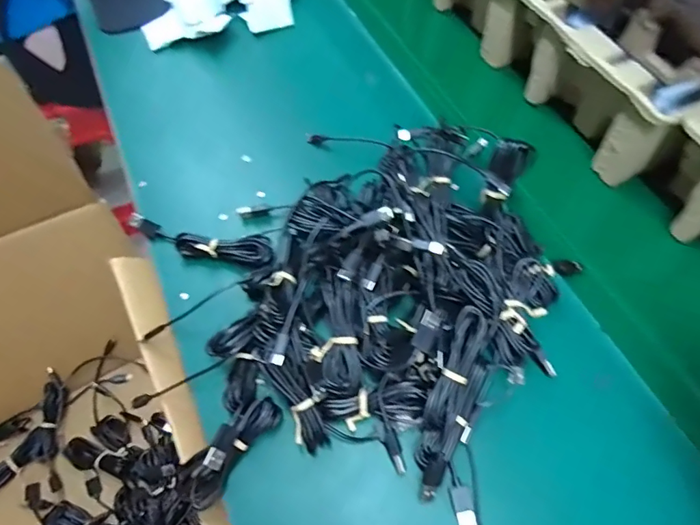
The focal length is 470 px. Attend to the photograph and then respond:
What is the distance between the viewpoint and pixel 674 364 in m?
0.492

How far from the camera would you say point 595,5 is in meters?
0.554

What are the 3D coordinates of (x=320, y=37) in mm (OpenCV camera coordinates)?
(-39, -304, 638)

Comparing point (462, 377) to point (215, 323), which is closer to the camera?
point (462, 377)

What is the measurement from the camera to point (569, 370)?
43.0 cm

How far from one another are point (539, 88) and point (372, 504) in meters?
0.487

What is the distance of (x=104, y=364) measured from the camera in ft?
2.058

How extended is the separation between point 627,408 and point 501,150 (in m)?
0.250

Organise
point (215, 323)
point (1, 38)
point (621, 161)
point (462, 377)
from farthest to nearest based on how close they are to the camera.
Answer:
point (1, 38)
point (621, 161)
point (215, 323)
point (462, 377)

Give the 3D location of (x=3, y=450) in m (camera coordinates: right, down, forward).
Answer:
(-0.434, 0.235, 0.592)

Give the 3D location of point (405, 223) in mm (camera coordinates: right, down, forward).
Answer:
(46, -33, 398)

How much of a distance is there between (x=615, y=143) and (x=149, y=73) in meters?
0.552

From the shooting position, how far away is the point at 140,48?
61.5 centimetres

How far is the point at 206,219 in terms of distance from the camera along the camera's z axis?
0.482 meters

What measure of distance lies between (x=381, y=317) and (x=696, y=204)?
0.324 meters

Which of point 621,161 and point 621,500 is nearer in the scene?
point 621,500

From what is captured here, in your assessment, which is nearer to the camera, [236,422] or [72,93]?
[236,422]

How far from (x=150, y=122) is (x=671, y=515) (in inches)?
24.75

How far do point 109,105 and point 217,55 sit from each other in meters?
0.149

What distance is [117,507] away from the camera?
544 millimetres

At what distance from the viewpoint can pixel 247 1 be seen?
644 mm

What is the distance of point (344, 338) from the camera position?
1.208 feet

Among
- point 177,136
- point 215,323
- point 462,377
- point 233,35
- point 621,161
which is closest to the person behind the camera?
point 462,377
